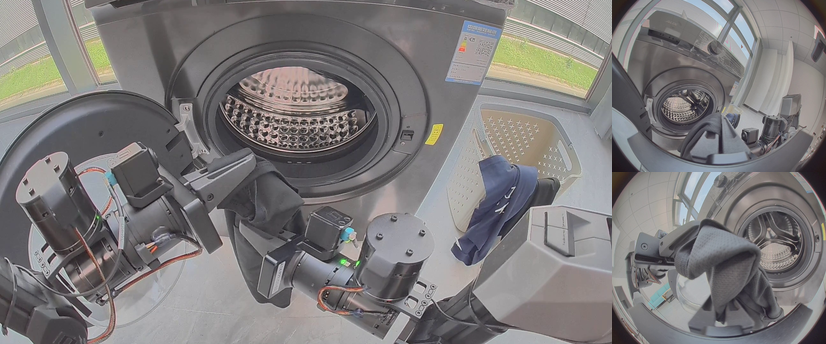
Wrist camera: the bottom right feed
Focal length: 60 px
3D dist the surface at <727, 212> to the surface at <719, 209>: 36 millimetres
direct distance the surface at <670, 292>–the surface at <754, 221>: 3349 millimetres
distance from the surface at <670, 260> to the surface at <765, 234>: 529 millimetres
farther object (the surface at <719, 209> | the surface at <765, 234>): The surface at <765, 234>
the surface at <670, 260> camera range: 77 millimetres
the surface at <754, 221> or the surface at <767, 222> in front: The surface at <767, 222>
